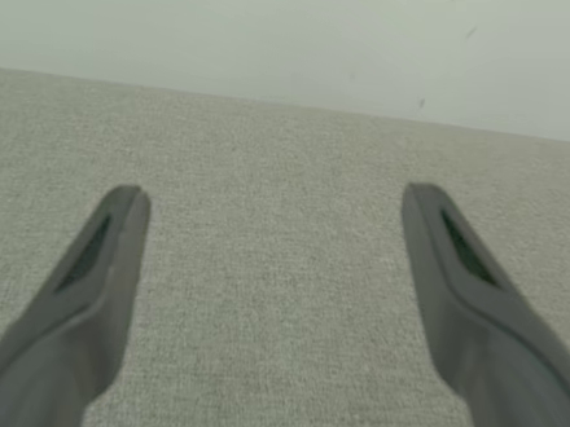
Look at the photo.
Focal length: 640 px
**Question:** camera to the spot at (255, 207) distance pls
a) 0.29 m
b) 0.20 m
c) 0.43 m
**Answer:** a)

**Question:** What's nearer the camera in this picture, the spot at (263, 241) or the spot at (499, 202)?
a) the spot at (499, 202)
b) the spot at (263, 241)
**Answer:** b)

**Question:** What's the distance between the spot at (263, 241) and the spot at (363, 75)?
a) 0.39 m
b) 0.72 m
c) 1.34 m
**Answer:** a)

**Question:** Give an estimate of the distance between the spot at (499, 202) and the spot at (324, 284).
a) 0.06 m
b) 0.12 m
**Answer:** b)

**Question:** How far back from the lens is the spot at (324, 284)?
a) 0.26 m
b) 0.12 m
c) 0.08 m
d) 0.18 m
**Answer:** a)

